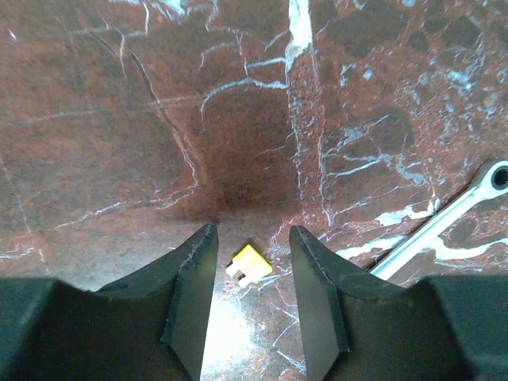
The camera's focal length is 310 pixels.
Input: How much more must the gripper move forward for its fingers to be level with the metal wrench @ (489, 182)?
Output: 2.7 cm.
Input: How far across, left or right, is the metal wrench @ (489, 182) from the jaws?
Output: Roughly 12.9 cm right.
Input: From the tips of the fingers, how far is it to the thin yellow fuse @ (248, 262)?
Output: That's about 2.5 cm.
